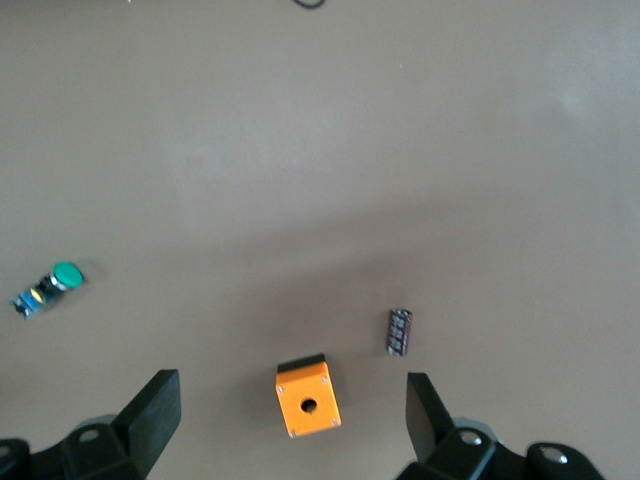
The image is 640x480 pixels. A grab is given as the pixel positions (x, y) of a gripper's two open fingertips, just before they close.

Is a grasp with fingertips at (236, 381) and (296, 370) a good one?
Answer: No

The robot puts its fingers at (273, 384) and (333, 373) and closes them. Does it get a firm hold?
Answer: Yes

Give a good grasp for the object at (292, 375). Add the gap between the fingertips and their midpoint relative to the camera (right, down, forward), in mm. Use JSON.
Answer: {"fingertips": [[276, 401], [338, 385]], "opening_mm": 90, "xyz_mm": [-21, 213, 539]}

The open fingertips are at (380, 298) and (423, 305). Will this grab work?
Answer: No

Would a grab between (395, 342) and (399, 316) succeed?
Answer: No

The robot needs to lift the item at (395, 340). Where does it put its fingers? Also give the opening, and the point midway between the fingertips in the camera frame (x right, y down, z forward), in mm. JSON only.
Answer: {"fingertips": [[381, 328], [412, 330]], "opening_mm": 47, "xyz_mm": [109, 128, 566]}

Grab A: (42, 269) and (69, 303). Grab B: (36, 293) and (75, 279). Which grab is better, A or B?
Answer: A

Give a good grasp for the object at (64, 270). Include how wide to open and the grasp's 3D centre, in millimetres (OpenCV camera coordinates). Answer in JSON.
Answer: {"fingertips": [[38, 274], [67, 302]], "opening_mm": 52, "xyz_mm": [-360, 63, 512]}

